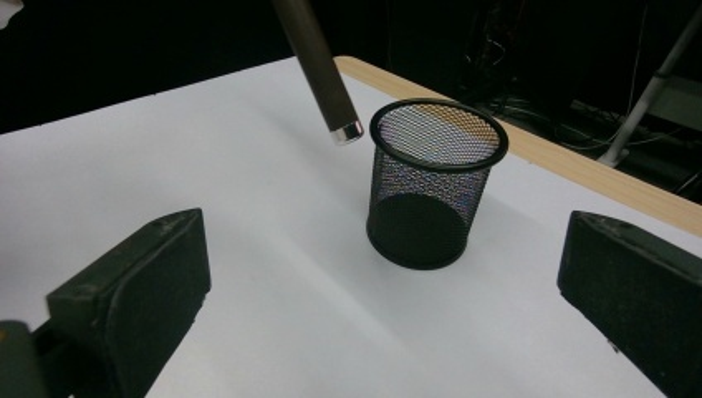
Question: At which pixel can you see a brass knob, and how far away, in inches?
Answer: I can't answer that: there isn't a brass knob in the photo.

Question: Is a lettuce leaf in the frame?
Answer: No

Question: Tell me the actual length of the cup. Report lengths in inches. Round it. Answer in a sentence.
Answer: That's around 5 in.

